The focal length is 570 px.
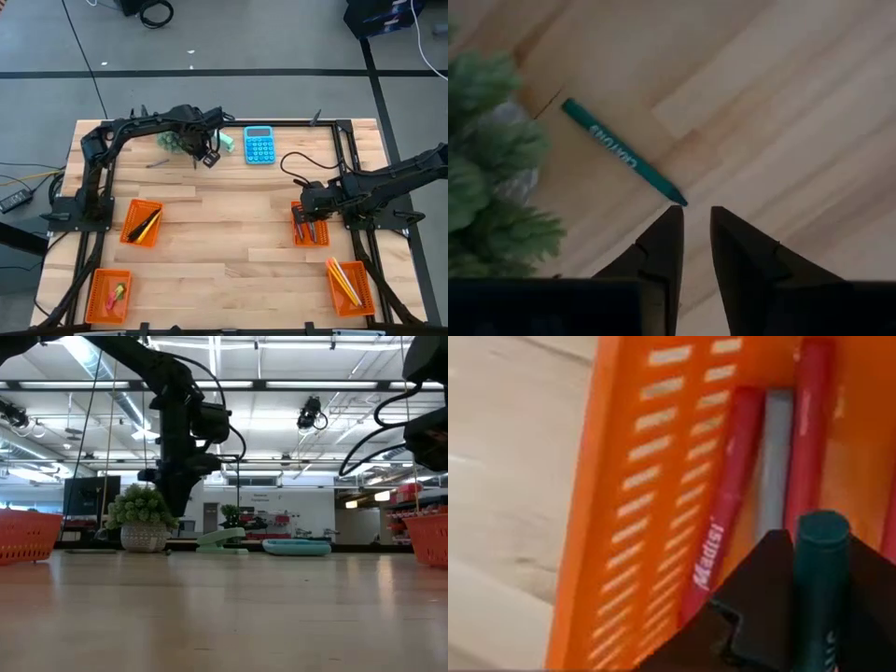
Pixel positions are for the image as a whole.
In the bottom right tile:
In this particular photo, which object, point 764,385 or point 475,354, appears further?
point 475,354

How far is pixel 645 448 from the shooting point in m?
0.124

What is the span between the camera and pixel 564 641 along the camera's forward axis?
0.133 metres

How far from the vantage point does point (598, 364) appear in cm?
10.3

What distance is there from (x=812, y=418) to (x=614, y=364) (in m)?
0.060

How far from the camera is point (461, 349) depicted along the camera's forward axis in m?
0.188

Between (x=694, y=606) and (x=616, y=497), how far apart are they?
6.9 centimetres

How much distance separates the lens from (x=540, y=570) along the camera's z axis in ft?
0.690

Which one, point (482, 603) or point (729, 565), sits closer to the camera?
point (729, 565)

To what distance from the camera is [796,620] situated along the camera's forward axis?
0.290 ft

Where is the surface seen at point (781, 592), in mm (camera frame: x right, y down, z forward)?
(15, 12, 78)

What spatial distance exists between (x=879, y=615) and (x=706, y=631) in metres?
0.023

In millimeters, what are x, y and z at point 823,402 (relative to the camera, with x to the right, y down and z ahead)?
(39, -26, 138)

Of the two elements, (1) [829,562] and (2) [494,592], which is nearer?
(1) [829,562]

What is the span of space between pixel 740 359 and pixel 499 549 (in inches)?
4.72

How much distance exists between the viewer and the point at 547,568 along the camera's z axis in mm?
208

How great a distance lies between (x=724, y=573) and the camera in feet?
0.575
